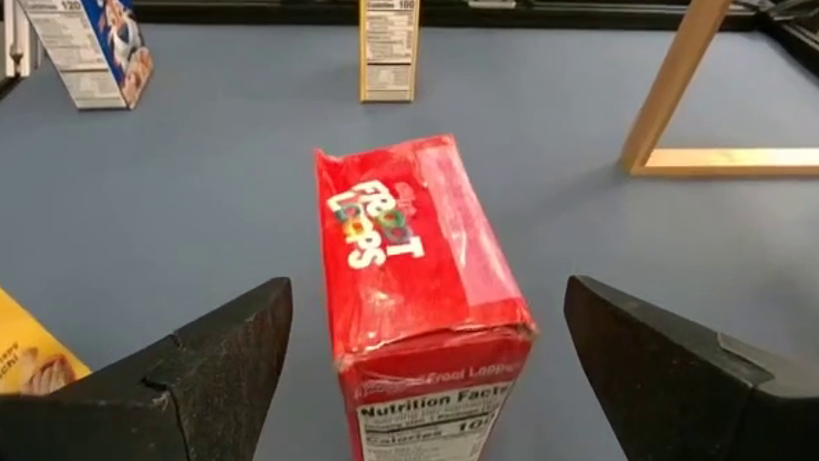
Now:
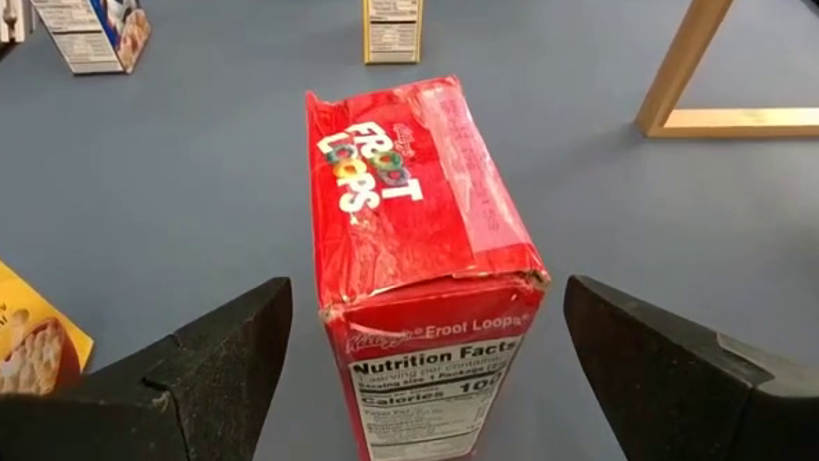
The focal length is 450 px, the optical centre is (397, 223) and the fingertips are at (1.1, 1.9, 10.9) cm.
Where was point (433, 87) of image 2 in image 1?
[431, 146]
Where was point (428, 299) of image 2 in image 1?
[429, 349]
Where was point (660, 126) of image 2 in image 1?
[642, 165]
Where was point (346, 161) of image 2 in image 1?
[354, 219]
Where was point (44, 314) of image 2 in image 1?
[52, 352]
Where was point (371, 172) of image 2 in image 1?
[377, 230]
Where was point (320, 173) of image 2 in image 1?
[330, 230]
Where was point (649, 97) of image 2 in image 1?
[631, 137]
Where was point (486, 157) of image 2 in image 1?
[480, 215]
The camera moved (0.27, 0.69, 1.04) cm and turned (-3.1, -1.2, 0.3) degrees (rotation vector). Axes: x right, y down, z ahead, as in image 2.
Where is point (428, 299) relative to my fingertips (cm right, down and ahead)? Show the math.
In image 1: (429, 349)
Lens distortion: small
Corrected for the turn = (429, 349) rotated by (3.1, 1.2, -0.3) degrees = (439, 323)
Disparity in y = 323 - 299 = 24 px
Pixels from centre = 323 - 223 = 100 px
Depth = (focal length * move down - pixels from centre * move ahead) / disparity = (450 * 0.69 - 100 * 1.04) / 24 = (310.5 - 104) / 24 = 206.5 / 24 = 8.6 cm
Right of the camera = (x - centre x) * depth / focal length = (428 - 397) * 8.6 / 450 = 0.6 cm
Down from the camera = (y - centre y) * depth / focal length = (299 - 223) * 8.6 / 450 = 1.5 cm
From the fingertips = (right, down, depth) - fingertips = (0.6, 1.5, 8.6) - (1.1, 1.9, 10.9) = (-0.5, -0.4, -2.3) cm
Between the fingers? maybe
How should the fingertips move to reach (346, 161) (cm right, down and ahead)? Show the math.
In image 1: (354, 219)
Lens distortion: small
Corrected for the turn = (354, 219) rotated by (3.1, 1.2, -0.3) degrees = (363, 195)
Disparity in y = 195 - 161 = 34 px
Pixels from centre = 195 - 223 = -28 px
Depth = (focal length * move down - pixels from centre * move ahead) / disparity = (450 * 0.69 - (-28) * 1.04) / 34 = (310.5 - (-29.12)) / 34 = 339.62 / 34 = 10.0 cm
Right of the camera = (x - centre x) * depth / focal length = (346 - 397) * 10.0 / 450 = -1.1 cm
Down from the camera = (y - centre y) * depth / focal length = (161 - 223) * 10.0 / 450 = -1.4 cm
From the fingertips = (right, down, depth) - fingertips = (-1.1, -1.4, 10.0) - (1.1, 1.9, 10.9) = (-2.2, -3.3, -0.9) cm
Between the fingers? no
